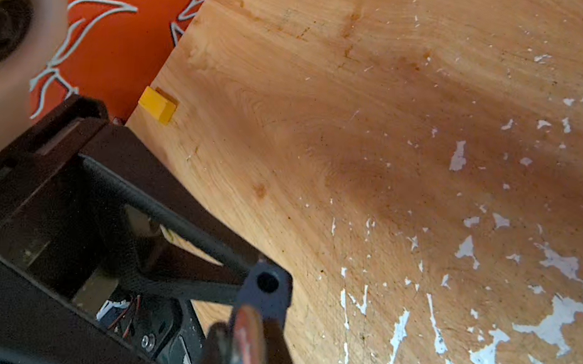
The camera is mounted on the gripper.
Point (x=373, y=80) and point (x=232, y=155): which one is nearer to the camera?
point (x=373, y=80)
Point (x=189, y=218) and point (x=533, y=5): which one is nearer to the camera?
point (x=189, y=218)
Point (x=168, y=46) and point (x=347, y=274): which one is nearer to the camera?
point (x=347, y=274)
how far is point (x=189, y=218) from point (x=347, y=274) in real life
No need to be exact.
0.19 meters
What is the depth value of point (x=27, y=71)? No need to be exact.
0.09 meters
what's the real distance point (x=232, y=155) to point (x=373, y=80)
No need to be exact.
0.17 meters
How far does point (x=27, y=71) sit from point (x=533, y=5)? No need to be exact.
0.30 meters
